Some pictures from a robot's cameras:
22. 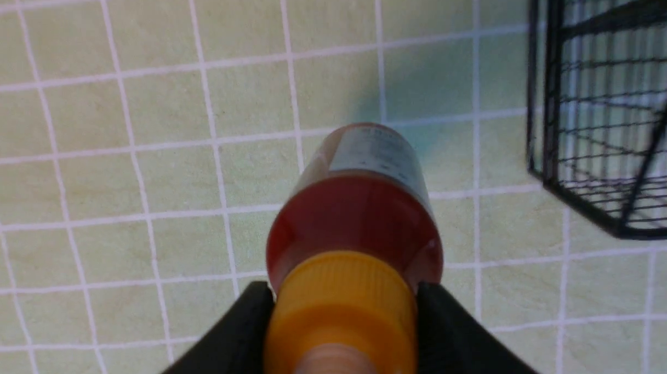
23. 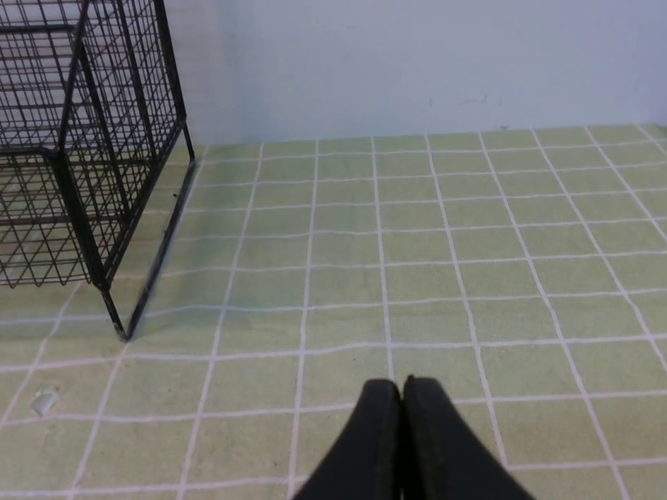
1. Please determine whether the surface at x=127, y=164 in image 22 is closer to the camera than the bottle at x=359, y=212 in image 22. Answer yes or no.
No
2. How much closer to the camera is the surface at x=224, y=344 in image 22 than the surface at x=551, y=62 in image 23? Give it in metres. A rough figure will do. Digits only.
0.59
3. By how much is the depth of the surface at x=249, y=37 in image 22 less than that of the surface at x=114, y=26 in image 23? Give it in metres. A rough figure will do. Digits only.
0.29
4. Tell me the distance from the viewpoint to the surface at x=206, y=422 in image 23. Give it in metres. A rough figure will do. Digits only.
0.39
